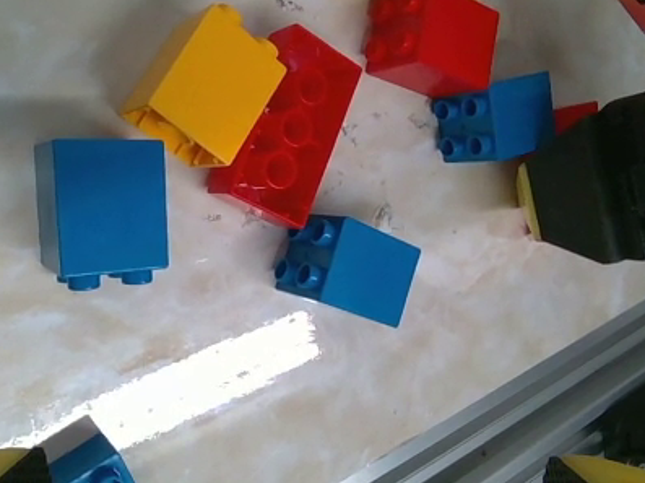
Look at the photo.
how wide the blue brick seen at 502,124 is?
roughly 3.0 centimetres
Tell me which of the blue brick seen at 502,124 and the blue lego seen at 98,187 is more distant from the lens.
The blue brick is the farther one.
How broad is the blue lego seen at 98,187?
Maybe 3.8 centimetres.
